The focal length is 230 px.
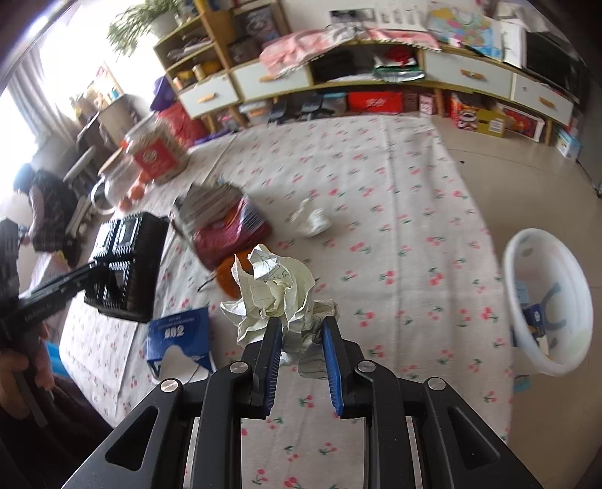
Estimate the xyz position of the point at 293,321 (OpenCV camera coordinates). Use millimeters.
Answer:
(-4, 27, 108)

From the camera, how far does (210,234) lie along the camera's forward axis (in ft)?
0.769

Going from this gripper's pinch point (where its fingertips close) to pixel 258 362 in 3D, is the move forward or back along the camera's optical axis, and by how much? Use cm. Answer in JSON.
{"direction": "back", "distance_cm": 5.0}

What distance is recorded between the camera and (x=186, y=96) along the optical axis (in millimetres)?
961

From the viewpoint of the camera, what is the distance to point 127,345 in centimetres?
22.9

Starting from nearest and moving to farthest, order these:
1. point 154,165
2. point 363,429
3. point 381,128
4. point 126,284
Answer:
point 363,429 → point 126,284 → point 381,128 → point 154,165

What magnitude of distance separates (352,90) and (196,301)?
3.916 ft

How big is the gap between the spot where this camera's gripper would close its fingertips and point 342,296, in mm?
80

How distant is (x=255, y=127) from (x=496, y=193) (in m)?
1.256

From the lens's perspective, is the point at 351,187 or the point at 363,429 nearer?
the point at 363,429

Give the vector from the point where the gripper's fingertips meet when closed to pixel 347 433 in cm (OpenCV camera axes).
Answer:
(3.3, 9.1, 1.0)

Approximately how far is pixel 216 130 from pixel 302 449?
1.619 meters

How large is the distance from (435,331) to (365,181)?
192 millimetres

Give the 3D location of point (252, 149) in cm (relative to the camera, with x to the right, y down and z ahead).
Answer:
(-9.2, -21.1, 38.1)

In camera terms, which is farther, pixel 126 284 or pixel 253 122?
pixel 253 122

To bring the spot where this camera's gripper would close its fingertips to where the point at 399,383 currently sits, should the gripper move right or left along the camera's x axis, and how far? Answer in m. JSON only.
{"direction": "right", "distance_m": 0.031}

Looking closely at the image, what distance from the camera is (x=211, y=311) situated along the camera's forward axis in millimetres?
230

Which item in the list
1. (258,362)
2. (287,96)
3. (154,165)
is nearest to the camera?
(258,362)

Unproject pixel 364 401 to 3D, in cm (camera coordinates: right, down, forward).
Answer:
(2.0, 4.3, 6.3)

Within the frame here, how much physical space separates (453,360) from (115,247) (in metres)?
0.329

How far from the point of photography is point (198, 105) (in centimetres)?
102.1

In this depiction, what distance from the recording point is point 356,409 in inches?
2.43

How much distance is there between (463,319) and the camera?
0.163 metres

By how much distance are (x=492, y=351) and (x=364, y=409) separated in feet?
0.547

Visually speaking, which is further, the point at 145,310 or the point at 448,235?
the point at 448,235

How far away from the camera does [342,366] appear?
2.93 inches

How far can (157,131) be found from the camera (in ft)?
1.097
